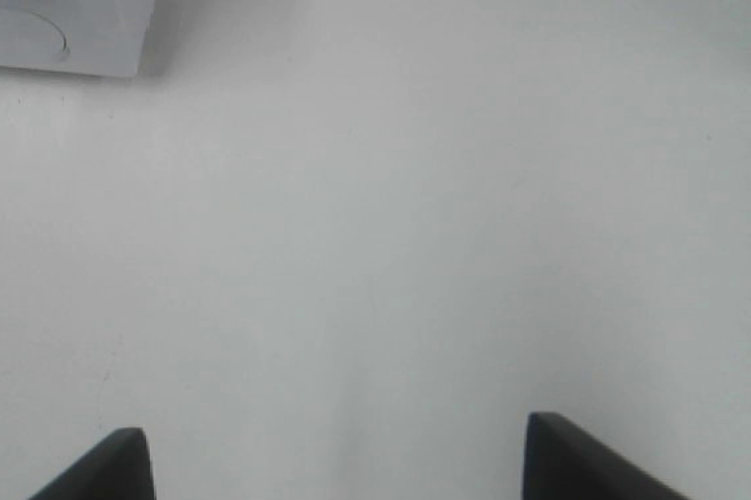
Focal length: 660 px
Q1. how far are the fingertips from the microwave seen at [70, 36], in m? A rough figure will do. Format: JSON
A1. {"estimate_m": 0.25}

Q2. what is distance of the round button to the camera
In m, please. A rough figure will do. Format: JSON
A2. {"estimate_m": 0.30}

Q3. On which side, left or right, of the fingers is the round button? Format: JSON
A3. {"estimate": "left"}

